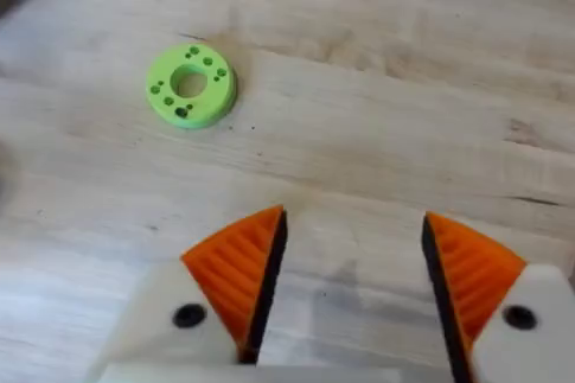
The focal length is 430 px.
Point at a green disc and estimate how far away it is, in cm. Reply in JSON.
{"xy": [196, 112], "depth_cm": 43.7}
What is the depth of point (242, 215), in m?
0.436
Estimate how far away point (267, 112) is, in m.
0.460
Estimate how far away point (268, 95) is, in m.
0.464
